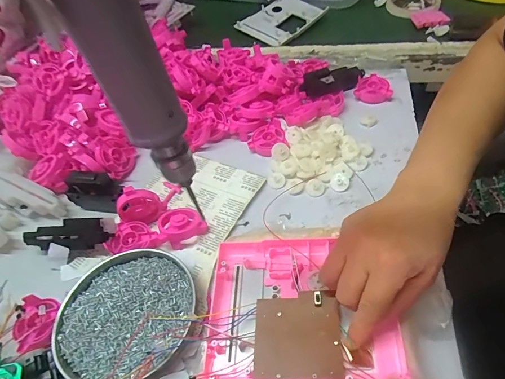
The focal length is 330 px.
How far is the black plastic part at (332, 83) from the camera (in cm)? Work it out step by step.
Opposite edges: (300, 88), (365, 73)
Physical size ≈ 10.1 cm
Size in the image = √((365 − 300)² + (88 − 73)²) = 67 px
Depth = focal length × physical size ÷ size in the image = 330 × 10.1 ÷ 67 = 49.7 cm
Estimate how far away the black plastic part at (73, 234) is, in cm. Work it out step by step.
Opposite edges: (22, 235), (114, 234)
Physical size ≈ 10.4 cm
Size in the image = √((114 − 22)² + (235 − 234)²) = 92 px
Depth = focal length × physical size ÷ size in the image = 330 × 10.4 ÷ 92 = 37.3 cm
